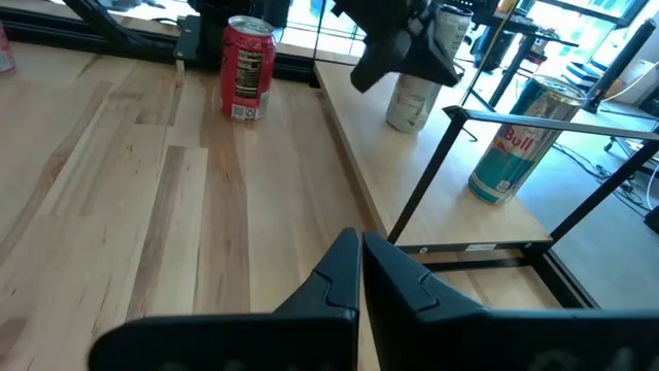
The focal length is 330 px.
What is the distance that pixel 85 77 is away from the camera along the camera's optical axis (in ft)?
1.476

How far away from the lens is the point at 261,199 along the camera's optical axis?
1.180ft

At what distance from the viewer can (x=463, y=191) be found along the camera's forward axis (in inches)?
15.15

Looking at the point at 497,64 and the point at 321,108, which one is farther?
the point at 497,64

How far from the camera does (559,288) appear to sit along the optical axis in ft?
1.161

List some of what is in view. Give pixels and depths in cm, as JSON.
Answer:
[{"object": "pale can", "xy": [418, 98], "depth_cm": 42.2}, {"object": "red can", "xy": [248, 67], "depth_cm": 39.9}, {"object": "blue canned beverage", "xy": [512, 144], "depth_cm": 33.7}, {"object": "shelf", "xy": [452, 176], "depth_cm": 40.4}]

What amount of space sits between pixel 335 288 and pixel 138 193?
0.323 m

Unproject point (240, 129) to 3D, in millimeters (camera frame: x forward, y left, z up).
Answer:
(448, 128, 77)

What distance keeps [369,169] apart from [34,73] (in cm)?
44.8

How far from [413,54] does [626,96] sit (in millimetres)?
5068

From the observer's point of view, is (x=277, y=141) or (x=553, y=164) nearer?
(x=277, y=141)

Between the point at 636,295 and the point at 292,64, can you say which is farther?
the point at 636,295

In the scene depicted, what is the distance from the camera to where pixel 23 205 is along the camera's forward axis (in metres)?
0.283

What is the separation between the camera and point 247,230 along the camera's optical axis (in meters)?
0.324

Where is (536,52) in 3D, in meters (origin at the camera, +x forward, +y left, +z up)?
(3.467, -2.108, 1.407)

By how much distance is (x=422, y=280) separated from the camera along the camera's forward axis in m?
0.070

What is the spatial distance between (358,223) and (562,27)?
4.569 meters

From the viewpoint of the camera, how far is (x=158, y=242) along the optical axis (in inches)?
11.39
